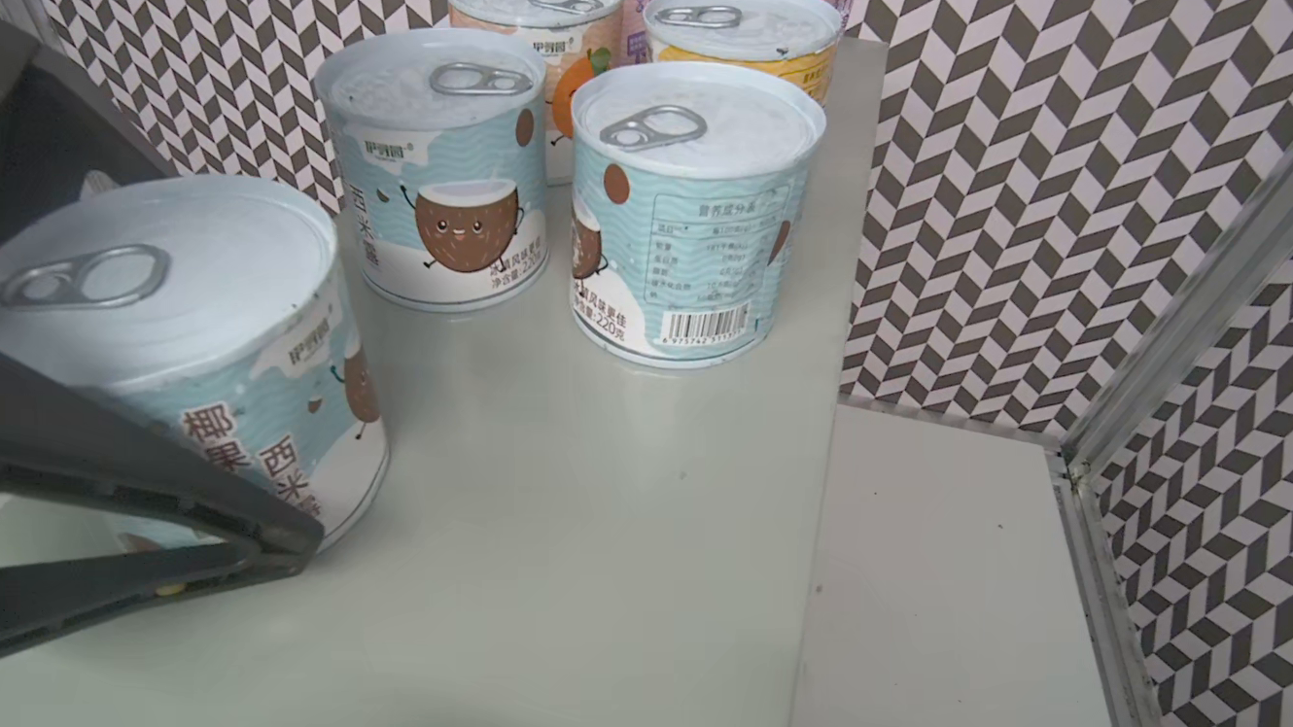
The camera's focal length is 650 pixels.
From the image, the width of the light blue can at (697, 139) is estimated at 6.6 cm.
